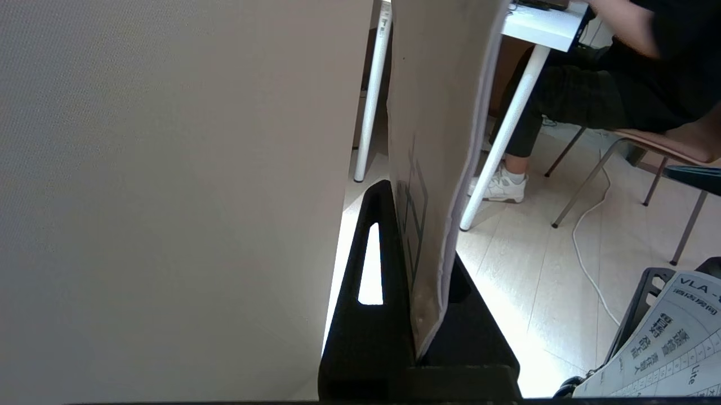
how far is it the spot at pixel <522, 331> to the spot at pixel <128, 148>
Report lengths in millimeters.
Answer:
1149
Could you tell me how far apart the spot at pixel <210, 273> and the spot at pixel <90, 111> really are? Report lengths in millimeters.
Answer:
229
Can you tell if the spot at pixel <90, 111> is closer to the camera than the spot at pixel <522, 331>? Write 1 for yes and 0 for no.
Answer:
1
